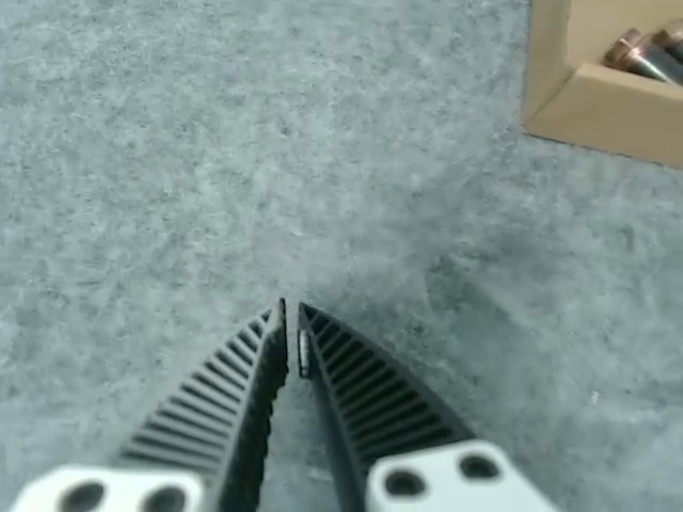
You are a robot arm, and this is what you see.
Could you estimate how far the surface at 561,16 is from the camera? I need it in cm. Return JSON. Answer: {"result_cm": 17.9}
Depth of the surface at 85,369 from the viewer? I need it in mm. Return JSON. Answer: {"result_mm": 149}
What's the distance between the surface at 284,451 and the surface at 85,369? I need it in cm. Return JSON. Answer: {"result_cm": 6.6}
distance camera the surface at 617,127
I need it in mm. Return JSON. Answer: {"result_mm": 176}
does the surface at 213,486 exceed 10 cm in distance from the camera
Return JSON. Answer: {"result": false}
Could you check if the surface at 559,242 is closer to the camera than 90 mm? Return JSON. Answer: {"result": false}
